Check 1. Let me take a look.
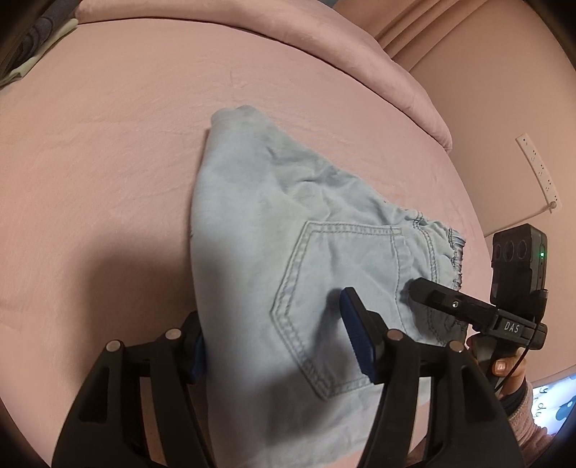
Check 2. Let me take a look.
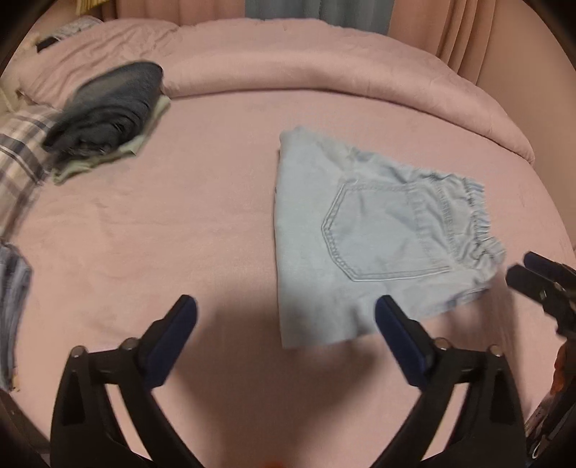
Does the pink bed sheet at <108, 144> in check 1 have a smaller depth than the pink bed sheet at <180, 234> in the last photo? Yes
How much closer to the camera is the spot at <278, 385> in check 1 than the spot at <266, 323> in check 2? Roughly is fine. 3 in
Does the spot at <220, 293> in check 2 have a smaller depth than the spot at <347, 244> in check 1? No
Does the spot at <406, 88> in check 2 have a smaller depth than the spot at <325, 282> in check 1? No
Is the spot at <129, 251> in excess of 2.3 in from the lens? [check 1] Yes
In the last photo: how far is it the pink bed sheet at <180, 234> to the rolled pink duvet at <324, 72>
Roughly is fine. 16 in
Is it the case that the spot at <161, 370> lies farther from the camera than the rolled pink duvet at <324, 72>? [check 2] No
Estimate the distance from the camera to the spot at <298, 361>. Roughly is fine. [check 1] 4 in
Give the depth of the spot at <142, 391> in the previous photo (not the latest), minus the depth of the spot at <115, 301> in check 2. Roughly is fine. -3 in
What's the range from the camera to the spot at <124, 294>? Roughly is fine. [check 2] 6 in
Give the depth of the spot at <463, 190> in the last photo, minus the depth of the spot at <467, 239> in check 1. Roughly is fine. -5 in
